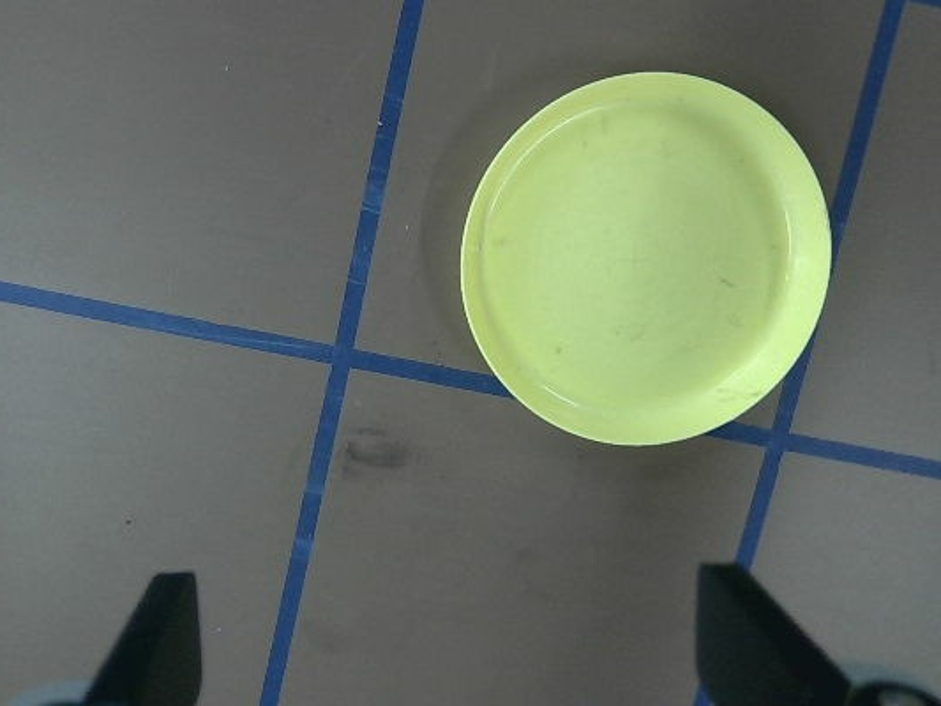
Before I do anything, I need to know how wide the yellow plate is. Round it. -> 18 cm
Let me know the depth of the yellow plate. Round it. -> 42 cm
